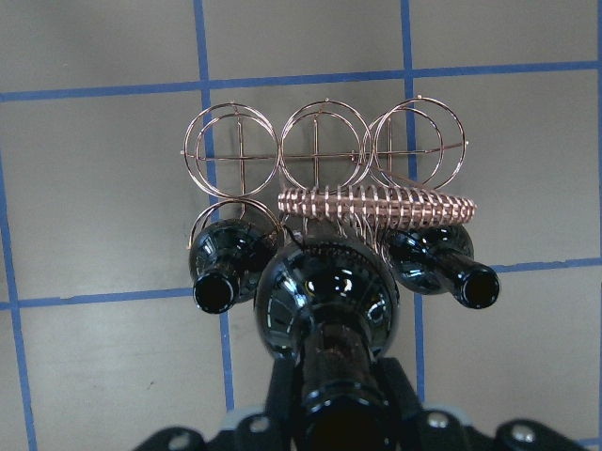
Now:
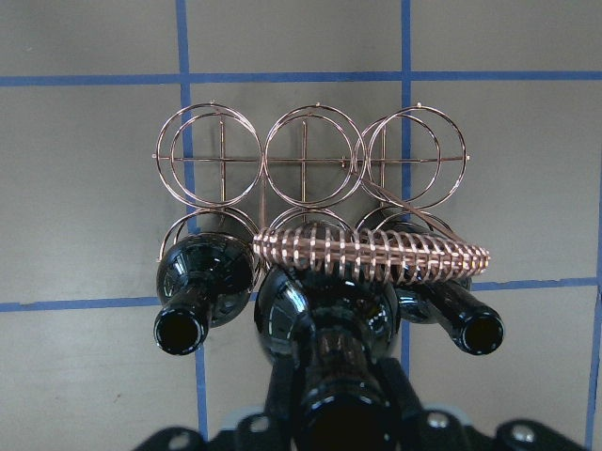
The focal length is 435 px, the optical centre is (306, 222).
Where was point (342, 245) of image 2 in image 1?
[351, 198]
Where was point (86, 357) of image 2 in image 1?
[120, 346]
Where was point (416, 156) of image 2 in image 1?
[421, 148]
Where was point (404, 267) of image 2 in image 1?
[402, 216]
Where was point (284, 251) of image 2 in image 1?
[304, 206]
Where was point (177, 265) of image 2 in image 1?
[206, 247]
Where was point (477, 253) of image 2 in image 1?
[465, 204]
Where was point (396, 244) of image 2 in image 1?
[396, 197]
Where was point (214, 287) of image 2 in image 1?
[241, 263]
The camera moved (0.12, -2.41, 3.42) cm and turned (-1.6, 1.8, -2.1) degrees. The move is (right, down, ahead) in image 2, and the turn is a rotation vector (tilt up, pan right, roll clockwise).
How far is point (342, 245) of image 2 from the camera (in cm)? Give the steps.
Same point in image 1: (351, 198)
Lens distortion: small
Without the rotation = (351, 198) rotated by (1.6, -1.8, 2.1) degrees = (338, 187)
Shift in y = 187 − 245 = -58 px
Pixels from centre = 187 − 222 = -35 px
Depth = (focal length × move down − pixels from centre × move ahead) ÷ shift = (435 × (-2.41) − (-35) × 3.42) ÷ (-58) = (-1048.35 − (-119.7)) ÷ (-58) = -928.65 ÷ (-58) = 16.0 cm
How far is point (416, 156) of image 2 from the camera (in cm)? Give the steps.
Same point in image 1: (421, 148)
Lens distortion: small
Without the rotation = (421, 148) rotated by (1.6, -1.8, 2.1) degrees = (410, 140)
Shift in y = 140 − 156 = -16 px
Pixels from centre = 140 − 222 = -82 px
Depth = (focal length × move down − pixels from centre × move ahead) ÷ shift = (435 × (-2.41) − (-82) × 3.42) ÷ (-16) = (-1048.35 − (-280.44)) ÷ (-16) = -767.91 ÷ (-16) = 48.0 cm
